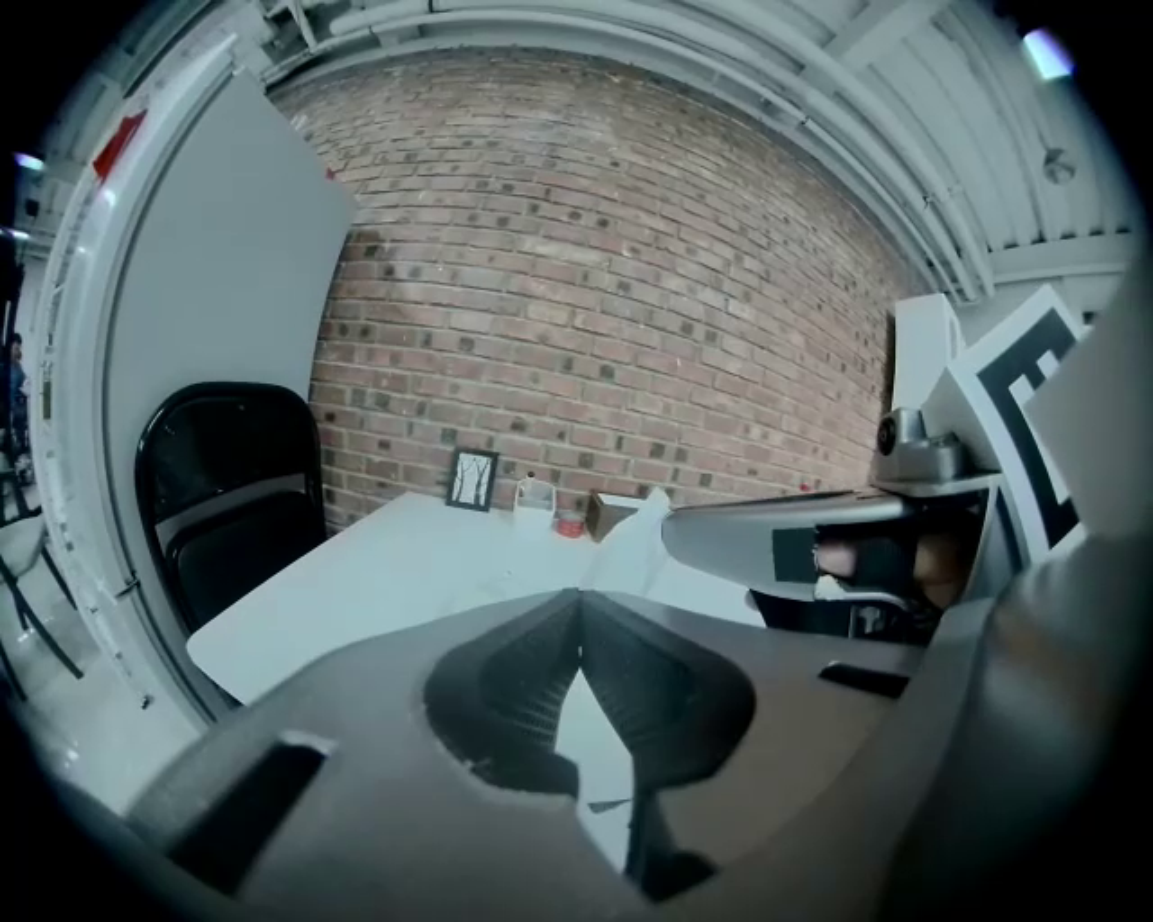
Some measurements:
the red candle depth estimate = 62 cm
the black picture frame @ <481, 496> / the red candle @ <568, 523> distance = 23 cm
